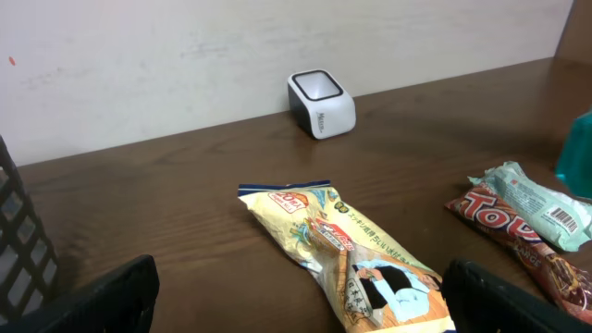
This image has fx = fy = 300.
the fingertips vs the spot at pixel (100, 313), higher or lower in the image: higher
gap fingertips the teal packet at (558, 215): 32.7 cm
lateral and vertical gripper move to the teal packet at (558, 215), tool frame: right: 25.8 cm and down: 10.1 cm
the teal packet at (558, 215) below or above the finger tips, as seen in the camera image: above
